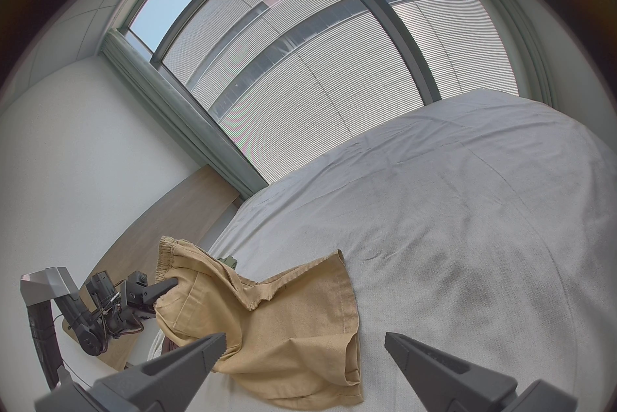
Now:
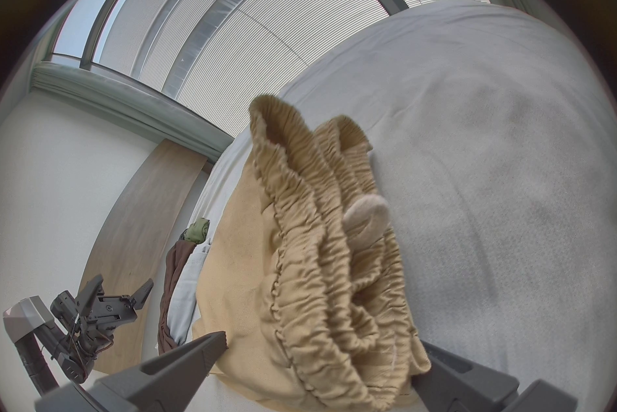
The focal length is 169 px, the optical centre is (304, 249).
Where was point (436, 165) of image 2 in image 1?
[390, 300]
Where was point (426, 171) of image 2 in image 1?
[385, 302]
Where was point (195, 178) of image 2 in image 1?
[225, 208]
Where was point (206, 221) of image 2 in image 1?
[234, 261]
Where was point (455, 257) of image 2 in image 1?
[381, 346]
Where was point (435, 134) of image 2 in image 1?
[398, 281]
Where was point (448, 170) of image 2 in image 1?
[394, 305]
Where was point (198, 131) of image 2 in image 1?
[238, 169]
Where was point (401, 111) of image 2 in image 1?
[389, 254]
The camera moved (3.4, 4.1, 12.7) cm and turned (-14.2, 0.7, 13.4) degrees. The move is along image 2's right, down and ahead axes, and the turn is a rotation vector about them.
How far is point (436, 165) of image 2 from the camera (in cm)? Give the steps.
Same point in image 1: (390, 300)
Lens distortion: too large to triangulate
Estimated depth ≈ 8.3 cm
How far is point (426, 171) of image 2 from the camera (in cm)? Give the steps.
Same point in image 1: (385, 302)
Lens distortion: too large to triangulate
Estimated depth ≈ 8.7 cm
